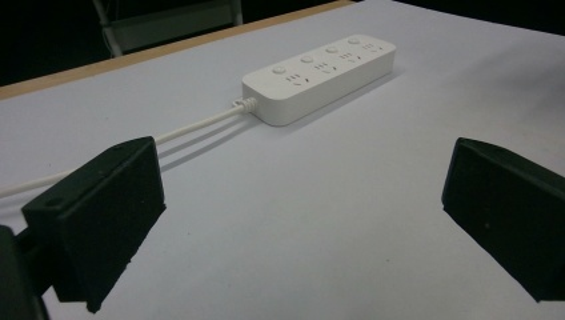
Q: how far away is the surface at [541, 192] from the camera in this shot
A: 6.2 cm.
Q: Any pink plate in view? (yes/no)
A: No.
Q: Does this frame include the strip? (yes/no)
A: Yes.
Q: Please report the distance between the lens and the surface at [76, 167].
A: 25.3 cm.
